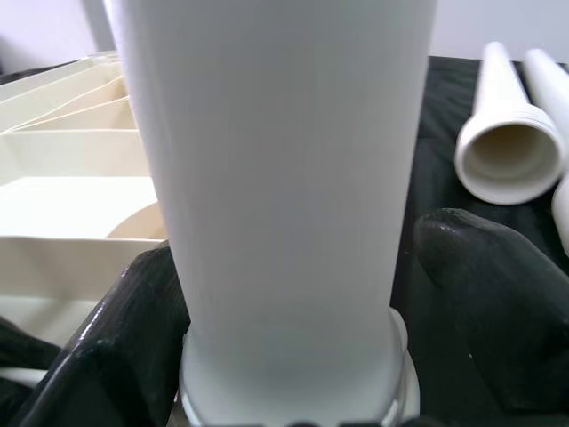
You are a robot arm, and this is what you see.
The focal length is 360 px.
From the camera's viewpoint, the closer of point column 461, row 196 and point column 370, row 334 is point column 370, row 334.
Point column 225, row 400 has a depth from the camera of 2.5 inches.
The distance from point column 175, row 293 to point column 461, row 196 is 9.8 inches.
The depth of point column 553, row 409 is 2.2 inches.
Looking through the camera, point column 207, row 356 is about 2.6 inches away.
In the real scene, point column 553, row 409 and point column 283, row 389 are separated by 1.7 inches, point to point.
